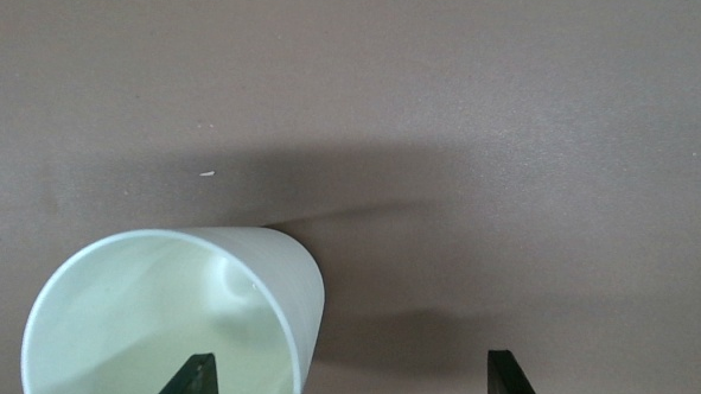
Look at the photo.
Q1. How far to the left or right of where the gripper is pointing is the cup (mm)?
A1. Left by 74 millimeters

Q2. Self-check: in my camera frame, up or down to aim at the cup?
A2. Up

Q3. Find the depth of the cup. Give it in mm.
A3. About 160 millimeters

